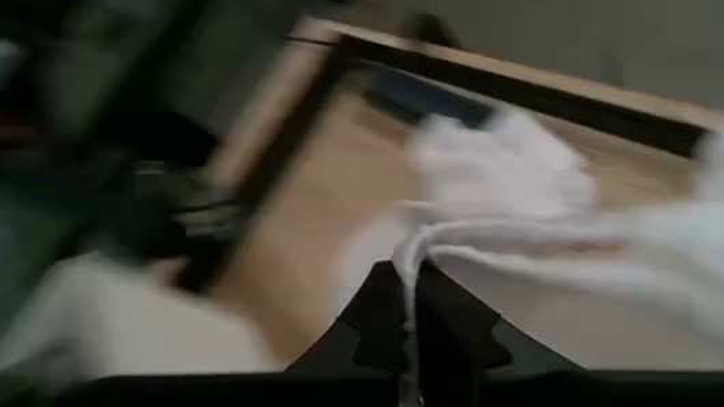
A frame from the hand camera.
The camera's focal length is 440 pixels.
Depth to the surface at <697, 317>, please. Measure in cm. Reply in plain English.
The surface at <697, 317> appears at a camera distance of 28.9 cm.

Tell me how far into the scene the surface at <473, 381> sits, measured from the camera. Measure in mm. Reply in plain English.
The distance between the lens and the surface at <473, 381> is 60 mm.

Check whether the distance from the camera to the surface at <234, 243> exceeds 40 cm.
Yes

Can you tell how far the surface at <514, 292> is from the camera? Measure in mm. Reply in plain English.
The depth of the surface at <514, 292> is 371 mm.

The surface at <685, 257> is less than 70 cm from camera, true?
Yes

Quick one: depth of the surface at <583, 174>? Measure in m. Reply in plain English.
The distance between the lens and the surface at <583, 174> is 0.387 m.

